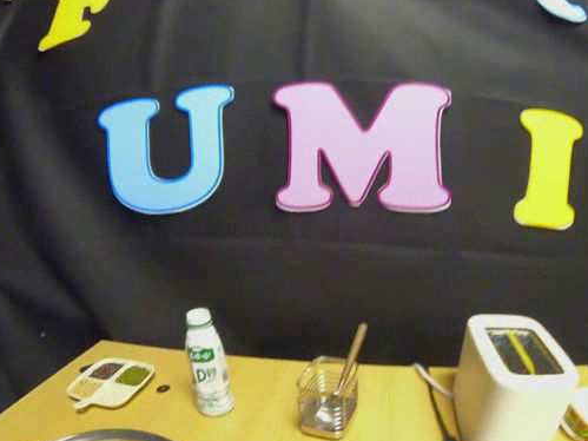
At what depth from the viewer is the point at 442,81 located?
762 millimetres

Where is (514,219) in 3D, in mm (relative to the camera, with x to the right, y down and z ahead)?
(492, -24, 757)

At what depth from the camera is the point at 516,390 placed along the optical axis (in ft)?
1.14

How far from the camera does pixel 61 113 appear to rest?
0.85 metres

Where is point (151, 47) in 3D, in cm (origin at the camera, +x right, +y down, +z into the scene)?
(-35.9, -51.5, 82.5)

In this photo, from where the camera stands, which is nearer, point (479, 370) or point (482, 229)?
point (479, 370)

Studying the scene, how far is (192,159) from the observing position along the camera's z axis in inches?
33.07

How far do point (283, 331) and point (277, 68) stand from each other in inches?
27.71

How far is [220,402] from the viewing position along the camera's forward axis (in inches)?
22.04

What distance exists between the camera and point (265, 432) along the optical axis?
0.51 m

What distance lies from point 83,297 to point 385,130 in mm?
866

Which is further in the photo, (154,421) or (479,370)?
(154,421)

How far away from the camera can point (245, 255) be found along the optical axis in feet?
2.84

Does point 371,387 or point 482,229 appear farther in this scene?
point 482,229

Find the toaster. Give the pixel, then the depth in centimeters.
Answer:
[513, 386], 35.3 centimeters

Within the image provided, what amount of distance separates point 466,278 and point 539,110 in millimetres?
496

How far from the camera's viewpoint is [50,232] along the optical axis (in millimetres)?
837

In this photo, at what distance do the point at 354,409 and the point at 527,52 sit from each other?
3.207 ft
